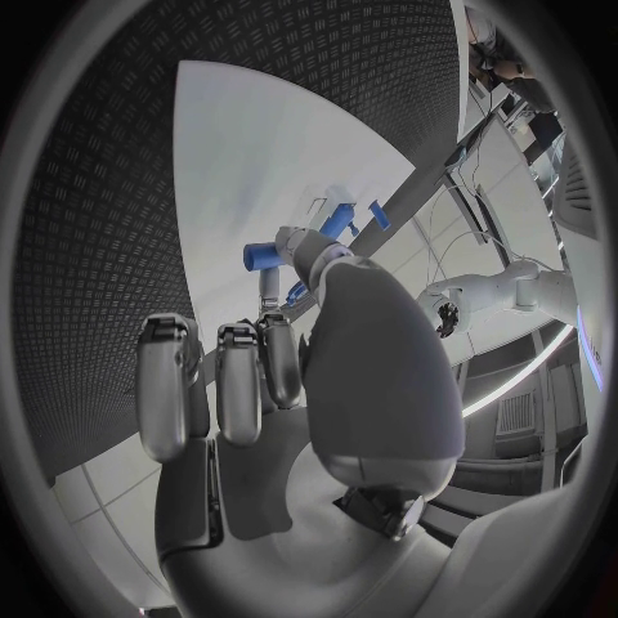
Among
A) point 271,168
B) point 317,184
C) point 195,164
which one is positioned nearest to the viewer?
point 195,164

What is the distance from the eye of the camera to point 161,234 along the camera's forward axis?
0.276 ft

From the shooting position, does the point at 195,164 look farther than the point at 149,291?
No

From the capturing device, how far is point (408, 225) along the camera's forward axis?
1.328 m

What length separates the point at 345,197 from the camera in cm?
17.3

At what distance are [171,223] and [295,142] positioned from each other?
0.091 metres

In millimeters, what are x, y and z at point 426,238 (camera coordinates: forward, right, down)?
(1260, 1083, -492)

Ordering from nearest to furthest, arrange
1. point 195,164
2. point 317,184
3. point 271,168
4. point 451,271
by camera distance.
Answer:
1. point 195,164
2. point 271,168
3. point 317,184
4. point 451,271

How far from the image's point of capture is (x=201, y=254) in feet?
0.389

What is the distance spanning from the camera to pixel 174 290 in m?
0.131

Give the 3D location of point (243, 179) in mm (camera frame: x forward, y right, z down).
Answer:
(95, -39, -66)

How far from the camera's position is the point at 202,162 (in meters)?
0.068

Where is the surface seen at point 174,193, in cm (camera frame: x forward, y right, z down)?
(7.2, -7.3, -5.1)

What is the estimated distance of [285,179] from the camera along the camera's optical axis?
118 millimetres

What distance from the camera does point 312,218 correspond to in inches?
6.62

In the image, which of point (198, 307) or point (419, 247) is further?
point (419, 247)

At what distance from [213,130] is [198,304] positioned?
5.79 inches

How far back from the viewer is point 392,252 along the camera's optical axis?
5.020ft

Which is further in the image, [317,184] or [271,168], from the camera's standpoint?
[317,184]

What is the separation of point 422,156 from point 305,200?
29.4 centimetres

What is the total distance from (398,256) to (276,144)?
5.639ft

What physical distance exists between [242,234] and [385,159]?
0.189 metres
